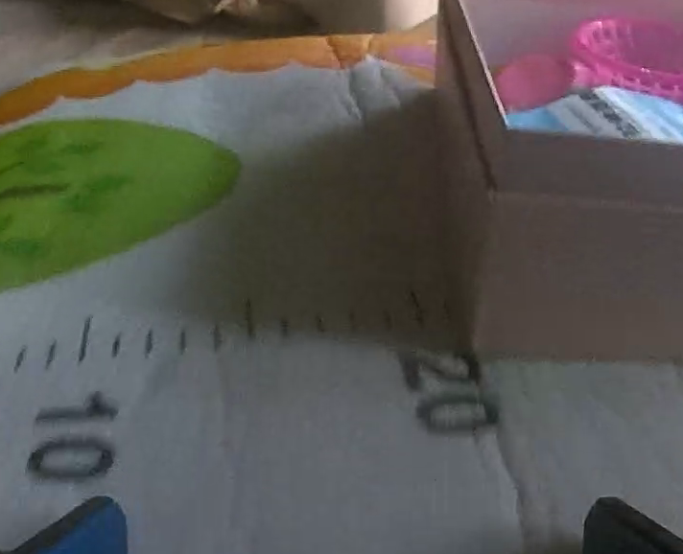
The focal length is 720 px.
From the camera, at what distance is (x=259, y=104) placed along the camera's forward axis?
0.331 metres

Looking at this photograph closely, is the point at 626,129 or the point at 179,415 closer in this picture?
the point at 179,415

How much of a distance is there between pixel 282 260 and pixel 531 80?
0.426 feet

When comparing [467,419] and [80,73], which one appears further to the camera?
[80,73]

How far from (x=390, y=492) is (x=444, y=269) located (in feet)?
0.293

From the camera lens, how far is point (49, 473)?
162 mm

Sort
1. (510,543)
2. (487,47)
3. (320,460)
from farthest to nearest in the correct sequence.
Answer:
(487,47) > (320,460) > (510,543)

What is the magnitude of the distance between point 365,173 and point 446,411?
0.418 ft

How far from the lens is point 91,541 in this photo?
0.381 ft

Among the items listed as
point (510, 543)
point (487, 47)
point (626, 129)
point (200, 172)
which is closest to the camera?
point (510, 543)

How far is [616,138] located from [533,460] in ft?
0.261

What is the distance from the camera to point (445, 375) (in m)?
0.190

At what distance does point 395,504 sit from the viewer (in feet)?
0.515

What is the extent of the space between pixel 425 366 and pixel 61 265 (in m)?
0.129

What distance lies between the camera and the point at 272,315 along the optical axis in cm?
21.1

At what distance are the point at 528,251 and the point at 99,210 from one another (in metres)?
0.165

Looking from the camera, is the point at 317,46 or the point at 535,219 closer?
the point at 535,219

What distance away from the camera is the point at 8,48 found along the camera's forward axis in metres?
0.674

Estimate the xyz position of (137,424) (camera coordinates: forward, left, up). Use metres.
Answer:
(0.176, 0.052, -0.037)

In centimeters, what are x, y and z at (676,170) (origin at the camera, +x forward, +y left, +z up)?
(15.8, -8.0, 2.7)

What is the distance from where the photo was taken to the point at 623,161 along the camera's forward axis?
15.8 cm

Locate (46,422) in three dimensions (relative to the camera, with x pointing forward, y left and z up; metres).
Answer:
(0.175, 0.078, -0.037)

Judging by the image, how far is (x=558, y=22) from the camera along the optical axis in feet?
1.022
